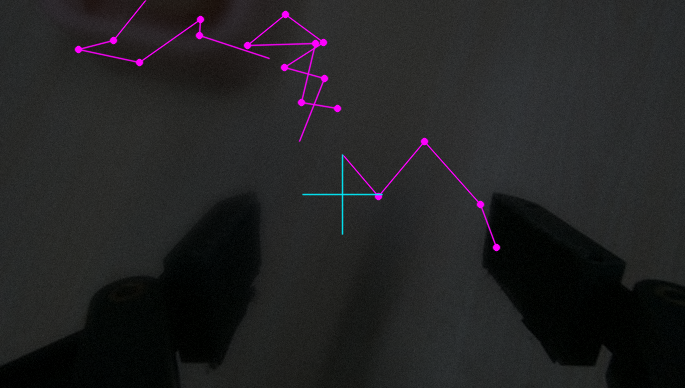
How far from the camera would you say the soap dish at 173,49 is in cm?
13.4
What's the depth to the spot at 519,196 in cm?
15.4
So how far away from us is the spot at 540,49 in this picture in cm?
16.5
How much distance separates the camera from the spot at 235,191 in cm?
15.5
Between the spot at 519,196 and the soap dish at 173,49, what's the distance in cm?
15.5
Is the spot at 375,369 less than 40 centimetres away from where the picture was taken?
yes
